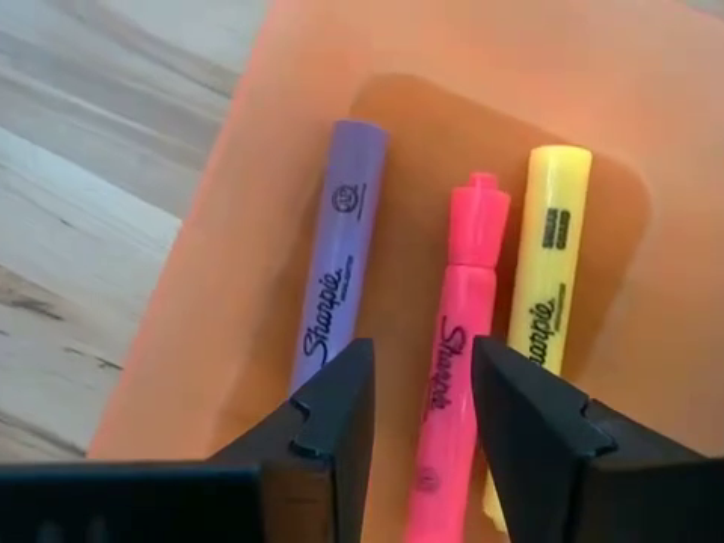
Query: If the camera photo were rotated 180 degrees, which side of the purple marker at (x=358, y=150) would the pink marker at (x=481, y=202) appear on: left or right?
[A] right
[B] left
Result: B
Query: If the camera pans right, will the pink marker at (x=481, y=202) drift toward the middle of the frame?
[A] no
[B] yes
Result: B
